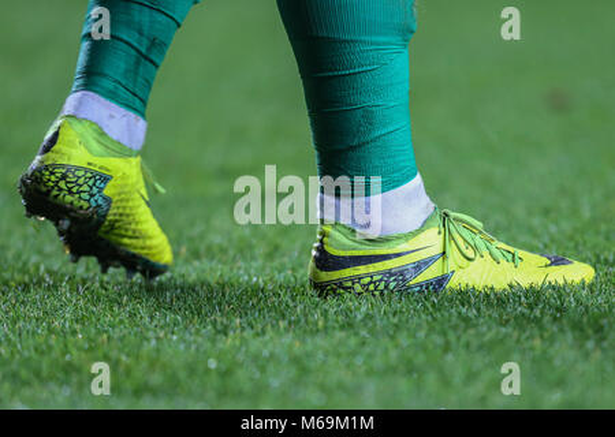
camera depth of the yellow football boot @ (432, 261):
1.129 metres.
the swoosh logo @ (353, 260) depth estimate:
1.114 metres.
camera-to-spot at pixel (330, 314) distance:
1.044 metres.
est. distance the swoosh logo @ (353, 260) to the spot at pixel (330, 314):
0.089 metres.
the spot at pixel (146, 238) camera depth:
1.229 metres.
